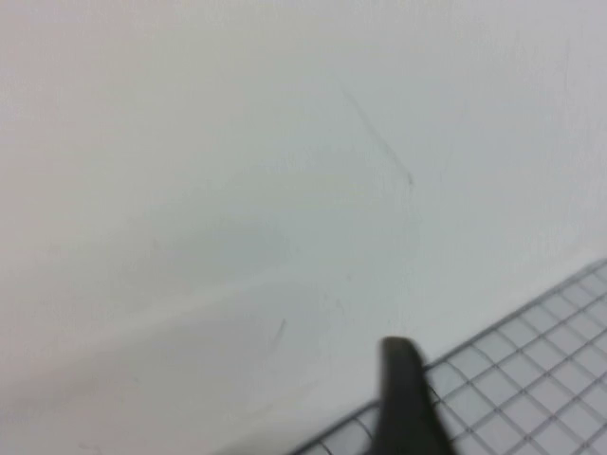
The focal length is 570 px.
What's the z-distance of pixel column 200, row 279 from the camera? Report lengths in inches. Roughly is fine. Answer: Estimated at 14 in.
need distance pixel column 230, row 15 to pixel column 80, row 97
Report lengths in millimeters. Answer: approx 78 mm
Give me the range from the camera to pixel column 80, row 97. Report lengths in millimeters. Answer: The depth is 248 mm.
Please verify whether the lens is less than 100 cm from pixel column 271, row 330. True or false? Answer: true
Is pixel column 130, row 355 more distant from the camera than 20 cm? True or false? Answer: true
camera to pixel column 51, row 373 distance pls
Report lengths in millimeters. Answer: I'd say 332 mm.
